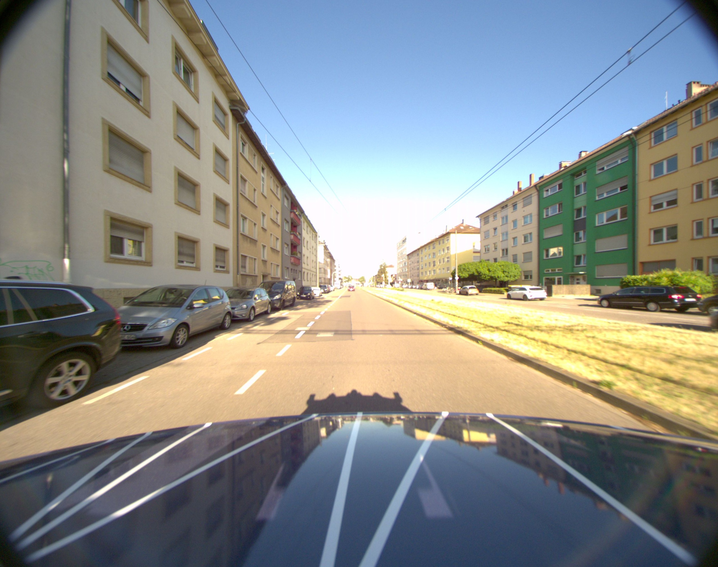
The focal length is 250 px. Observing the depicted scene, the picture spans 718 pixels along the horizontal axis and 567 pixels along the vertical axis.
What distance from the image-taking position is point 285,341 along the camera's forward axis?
24.9 ft

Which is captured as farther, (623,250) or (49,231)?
(623,250)

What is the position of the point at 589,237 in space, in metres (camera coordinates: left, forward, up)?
(-25.48, 27.99, 5.39)

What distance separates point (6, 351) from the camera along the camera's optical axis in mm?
2887

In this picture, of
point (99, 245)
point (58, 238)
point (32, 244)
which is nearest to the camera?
point (32, 244)

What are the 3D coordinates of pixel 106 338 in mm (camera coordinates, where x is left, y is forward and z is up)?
(4126, 4095, -848)

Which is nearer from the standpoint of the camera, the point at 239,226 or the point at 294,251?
the point at 239,226

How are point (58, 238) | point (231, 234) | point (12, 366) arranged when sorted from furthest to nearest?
point (231, 234) > point (58, 238) > point (12, 366)

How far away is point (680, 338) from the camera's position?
6.21 m

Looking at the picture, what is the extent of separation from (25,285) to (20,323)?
5773 mm

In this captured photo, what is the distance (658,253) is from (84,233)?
1462 inches

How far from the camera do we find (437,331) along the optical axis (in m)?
8.29

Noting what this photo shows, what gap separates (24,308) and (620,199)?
37957 mm

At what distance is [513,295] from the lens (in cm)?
2689

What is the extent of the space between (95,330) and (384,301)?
19090 mm

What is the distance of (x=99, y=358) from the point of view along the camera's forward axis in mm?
3951

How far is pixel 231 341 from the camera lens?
308 inches

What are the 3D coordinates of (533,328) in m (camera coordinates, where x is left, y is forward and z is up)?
(-5.34, 7.79, -1.29)

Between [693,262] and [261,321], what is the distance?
31830mm

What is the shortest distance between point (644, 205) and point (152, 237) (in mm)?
36960

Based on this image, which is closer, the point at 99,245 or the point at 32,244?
the point at 32,244

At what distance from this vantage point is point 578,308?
16986 millimetres

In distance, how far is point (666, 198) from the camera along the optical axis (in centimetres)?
2124
